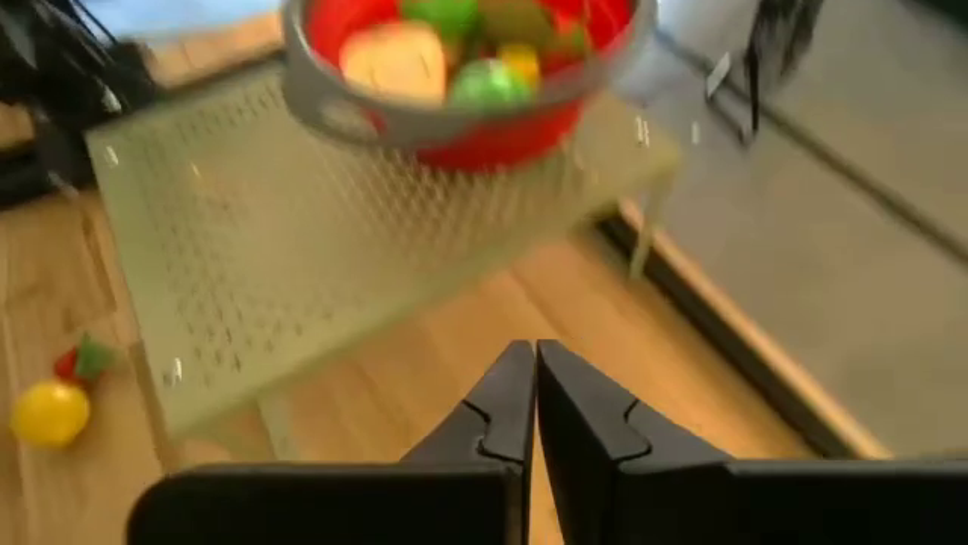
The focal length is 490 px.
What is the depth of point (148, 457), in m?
0.362
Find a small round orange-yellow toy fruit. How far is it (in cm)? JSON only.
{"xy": [52, 409], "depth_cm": 34.9}
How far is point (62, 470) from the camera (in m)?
0.359
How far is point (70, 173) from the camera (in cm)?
48.1
